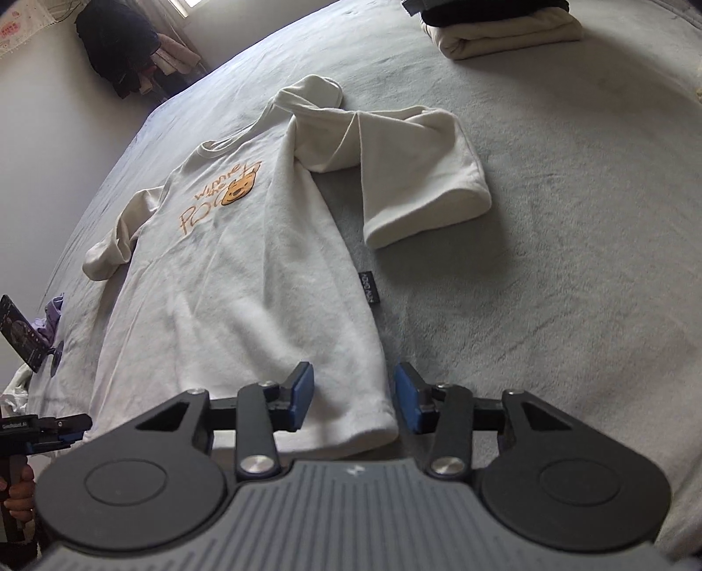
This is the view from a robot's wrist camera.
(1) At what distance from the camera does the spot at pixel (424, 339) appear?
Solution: 16 cm.
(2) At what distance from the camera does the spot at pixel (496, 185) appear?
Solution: 19 cm.
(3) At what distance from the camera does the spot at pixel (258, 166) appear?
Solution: 34 cm.
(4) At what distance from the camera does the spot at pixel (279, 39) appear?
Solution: 89 cm.
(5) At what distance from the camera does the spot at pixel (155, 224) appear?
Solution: 41 cm.
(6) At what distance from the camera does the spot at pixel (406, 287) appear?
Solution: 18 cm.
